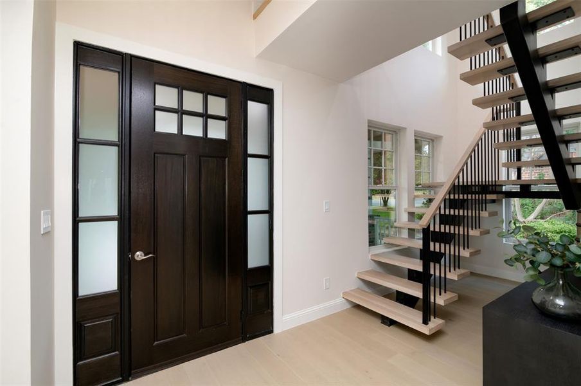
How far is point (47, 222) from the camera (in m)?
1.520
